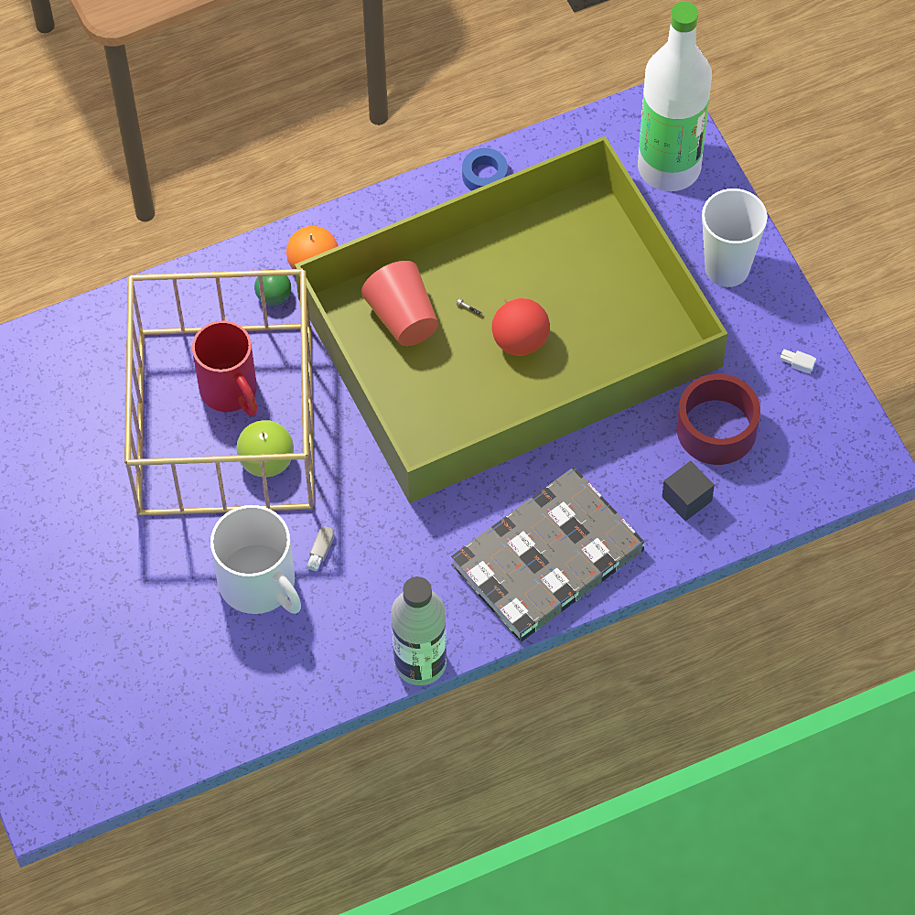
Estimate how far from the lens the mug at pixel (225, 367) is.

3.38 m

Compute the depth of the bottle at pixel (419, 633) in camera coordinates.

3.08 m

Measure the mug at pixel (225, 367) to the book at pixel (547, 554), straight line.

0.44 m

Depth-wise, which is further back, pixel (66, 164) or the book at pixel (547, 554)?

pixel (66, 164)

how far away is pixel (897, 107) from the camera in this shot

4.39 m

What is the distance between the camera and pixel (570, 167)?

3.46 m

